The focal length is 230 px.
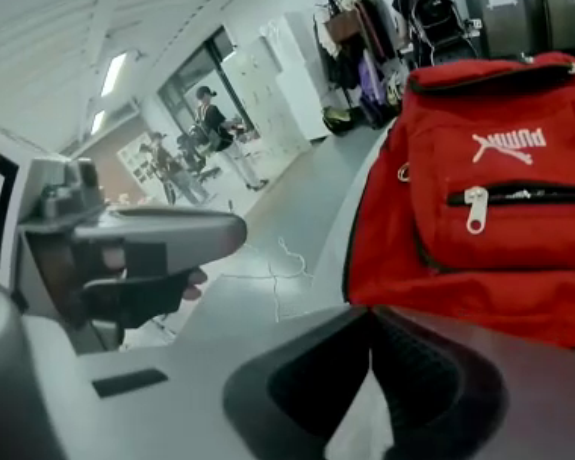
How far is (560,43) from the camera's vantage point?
772mm

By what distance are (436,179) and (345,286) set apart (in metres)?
0.13

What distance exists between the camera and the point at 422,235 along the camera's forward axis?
172 mm

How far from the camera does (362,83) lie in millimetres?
2055

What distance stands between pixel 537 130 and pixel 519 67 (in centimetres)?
7.3

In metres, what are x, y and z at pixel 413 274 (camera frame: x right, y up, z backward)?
(0.104, -0.041, -0.173)

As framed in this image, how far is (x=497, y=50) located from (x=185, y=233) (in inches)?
134.66

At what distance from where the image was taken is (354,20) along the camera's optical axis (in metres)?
1.62

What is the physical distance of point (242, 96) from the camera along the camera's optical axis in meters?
3.19

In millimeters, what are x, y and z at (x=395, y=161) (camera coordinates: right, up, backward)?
(144, 94, -276)

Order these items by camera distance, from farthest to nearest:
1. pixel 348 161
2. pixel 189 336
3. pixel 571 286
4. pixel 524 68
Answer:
pixel 348 161 > pixel 189 336 > pixel 524 68 > pixel 571 286

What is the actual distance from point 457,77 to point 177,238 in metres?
0.29

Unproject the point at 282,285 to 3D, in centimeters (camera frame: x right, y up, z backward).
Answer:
(-3.7, -31.8, -136.8)

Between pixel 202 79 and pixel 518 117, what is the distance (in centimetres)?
537.1

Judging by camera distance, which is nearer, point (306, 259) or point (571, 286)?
point (571, 286)

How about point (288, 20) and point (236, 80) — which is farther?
point (236, 80)

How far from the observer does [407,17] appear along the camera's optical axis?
0.96m

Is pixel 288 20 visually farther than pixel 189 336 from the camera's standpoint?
Yes

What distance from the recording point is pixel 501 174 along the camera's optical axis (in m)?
0.12

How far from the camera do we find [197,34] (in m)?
3.31

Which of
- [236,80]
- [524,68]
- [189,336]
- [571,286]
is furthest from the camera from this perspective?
[236,80]

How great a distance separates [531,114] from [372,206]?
0.21 metres

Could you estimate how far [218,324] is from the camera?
143.0cm
